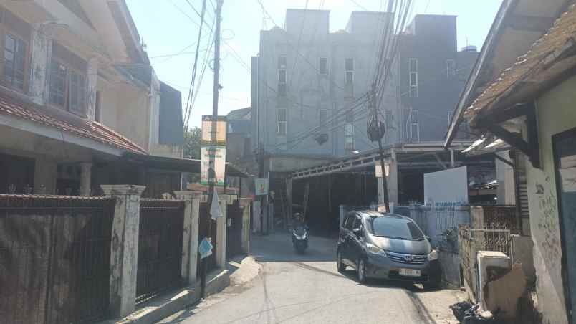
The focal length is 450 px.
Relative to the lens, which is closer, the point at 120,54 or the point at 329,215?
the point at 120,54

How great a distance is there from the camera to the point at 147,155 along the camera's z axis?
38.2 ft

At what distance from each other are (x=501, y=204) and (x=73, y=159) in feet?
38.0

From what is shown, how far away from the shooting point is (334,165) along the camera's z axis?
23234mm

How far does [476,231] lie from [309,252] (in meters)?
11.5

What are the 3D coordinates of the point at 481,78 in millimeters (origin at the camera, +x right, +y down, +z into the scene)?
(2922, -1263, 6848)

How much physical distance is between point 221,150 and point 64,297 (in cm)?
499

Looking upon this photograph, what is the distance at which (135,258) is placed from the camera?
267 inches

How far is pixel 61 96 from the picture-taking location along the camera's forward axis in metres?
10.8

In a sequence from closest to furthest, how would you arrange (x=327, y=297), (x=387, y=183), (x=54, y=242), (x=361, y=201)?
(x=54, y=242), (x=327, y=297), (x=387, y=183), (x=361, y=201)

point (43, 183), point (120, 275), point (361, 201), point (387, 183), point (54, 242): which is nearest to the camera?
point (54, 242)

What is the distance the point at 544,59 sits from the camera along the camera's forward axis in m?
3.99

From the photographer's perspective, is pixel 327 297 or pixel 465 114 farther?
pixel 327 297

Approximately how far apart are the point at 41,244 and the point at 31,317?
77cm

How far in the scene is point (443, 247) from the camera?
39.2ft

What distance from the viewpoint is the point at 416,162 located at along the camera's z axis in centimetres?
2058

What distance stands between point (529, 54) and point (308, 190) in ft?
83.8

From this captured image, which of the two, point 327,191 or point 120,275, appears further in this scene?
point 327,191

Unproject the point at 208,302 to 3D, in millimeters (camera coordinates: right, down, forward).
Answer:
(-1572, 2756, 8906)

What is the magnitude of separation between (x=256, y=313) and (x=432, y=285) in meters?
5.39

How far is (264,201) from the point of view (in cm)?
2767

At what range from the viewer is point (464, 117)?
6.50 meters

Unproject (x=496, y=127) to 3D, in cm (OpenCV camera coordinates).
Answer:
(282, -46, 610)
